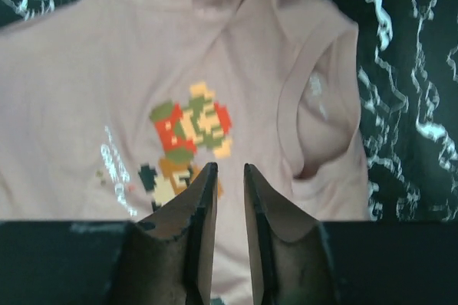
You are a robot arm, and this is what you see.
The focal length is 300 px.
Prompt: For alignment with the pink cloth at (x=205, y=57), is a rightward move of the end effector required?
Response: no

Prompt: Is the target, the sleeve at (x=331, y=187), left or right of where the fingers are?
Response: right

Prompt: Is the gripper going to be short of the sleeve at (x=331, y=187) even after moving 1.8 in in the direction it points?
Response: yes

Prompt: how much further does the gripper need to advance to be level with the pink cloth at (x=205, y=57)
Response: about 0.205 m

